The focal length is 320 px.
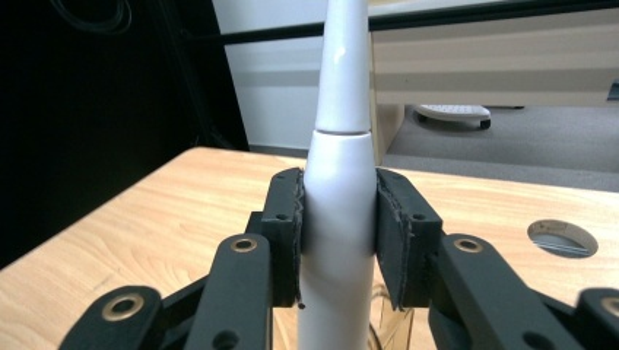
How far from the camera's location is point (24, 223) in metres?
0.976

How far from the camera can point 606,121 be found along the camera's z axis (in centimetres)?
147.4

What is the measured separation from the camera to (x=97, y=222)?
428mm

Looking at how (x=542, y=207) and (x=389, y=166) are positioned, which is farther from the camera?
(x=389, y=166)

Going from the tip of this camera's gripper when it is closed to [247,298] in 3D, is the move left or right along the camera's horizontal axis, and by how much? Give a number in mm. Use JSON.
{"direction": "left", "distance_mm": 20}

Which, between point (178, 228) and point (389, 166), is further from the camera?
point (389, 166)

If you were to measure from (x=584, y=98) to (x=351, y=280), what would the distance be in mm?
1311

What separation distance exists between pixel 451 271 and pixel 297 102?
1453mm

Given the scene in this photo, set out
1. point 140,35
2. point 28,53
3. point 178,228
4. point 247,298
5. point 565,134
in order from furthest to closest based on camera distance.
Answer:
point 565,134 → point 140,35 → point 28,53 → point 178,228 → point 247,298

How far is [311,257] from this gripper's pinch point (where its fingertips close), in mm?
26

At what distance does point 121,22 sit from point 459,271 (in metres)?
1.455

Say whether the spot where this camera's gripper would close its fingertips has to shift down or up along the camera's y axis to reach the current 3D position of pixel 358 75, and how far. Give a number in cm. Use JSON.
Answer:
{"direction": "up", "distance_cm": 3.4}

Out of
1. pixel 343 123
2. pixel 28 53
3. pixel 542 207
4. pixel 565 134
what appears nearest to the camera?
pixel 343 123

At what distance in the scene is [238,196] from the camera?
1.399 ft

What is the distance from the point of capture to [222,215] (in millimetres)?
396

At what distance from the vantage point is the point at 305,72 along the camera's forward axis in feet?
4.501

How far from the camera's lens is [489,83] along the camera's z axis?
3.687ft

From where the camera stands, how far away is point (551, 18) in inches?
37.62

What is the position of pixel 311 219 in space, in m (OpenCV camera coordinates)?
(0.001, 0.013, 0.094)

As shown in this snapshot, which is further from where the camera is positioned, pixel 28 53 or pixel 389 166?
pixel 389 166

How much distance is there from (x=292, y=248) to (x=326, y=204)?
0.019m

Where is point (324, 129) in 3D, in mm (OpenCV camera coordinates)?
(5, -13, 92)

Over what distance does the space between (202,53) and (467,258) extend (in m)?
1.467

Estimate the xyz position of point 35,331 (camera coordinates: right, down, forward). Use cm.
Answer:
(-25.0, 14.4, 28.9)

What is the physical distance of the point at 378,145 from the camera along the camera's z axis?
1437 mm

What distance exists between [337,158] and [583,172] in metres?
1.516

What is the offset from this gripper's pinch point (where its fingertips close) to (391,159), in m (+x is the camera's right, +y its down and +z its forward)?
(0.384, -0.078, 1.390)
